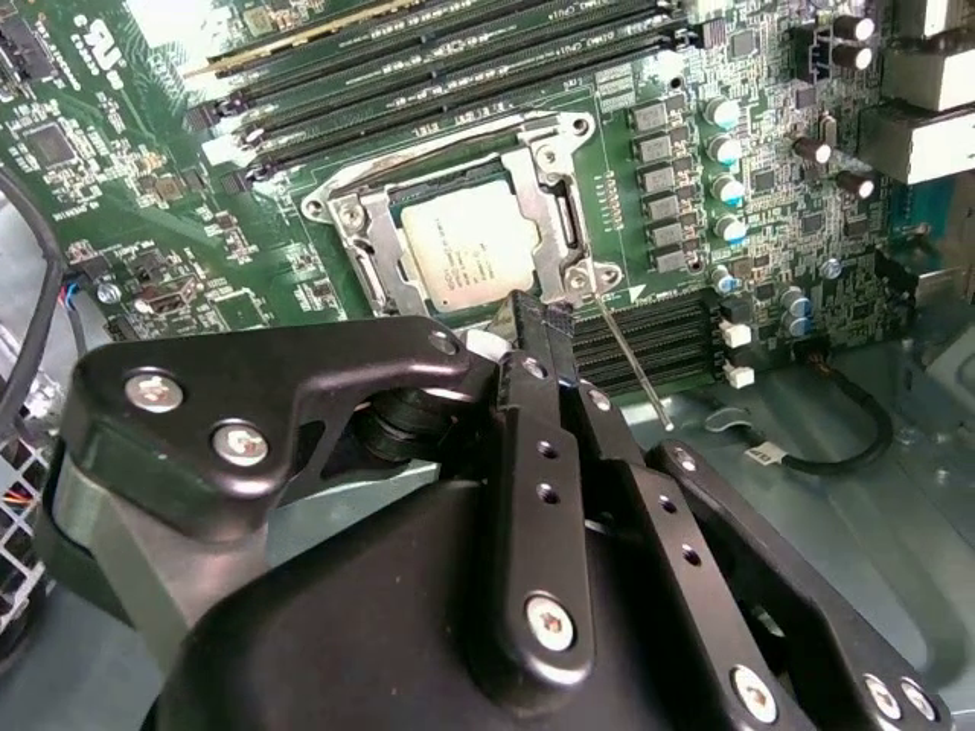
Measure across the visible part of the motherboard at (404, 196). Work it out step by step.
Real size ≈ 29.9 cm
Edges: (32, 196), (890, 196)
Apparent size = 890 − 32 = 858 px
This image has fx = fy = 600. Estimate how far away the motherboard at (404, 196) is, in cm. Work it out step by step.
Distance from the camera = focal length × real size / apparent size = 600 × 29.9 / 858 = 20.9 cm
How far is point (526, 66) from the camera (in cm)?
18.6
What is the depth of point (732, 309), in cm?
21.5
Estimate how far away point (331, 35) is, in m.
0.179
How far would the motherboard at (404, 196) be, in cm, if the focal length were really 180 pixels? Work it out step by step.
Distance from the camera = focal length × real size / apparent size = 180 × 29.9 / 858 = 6.3 cm
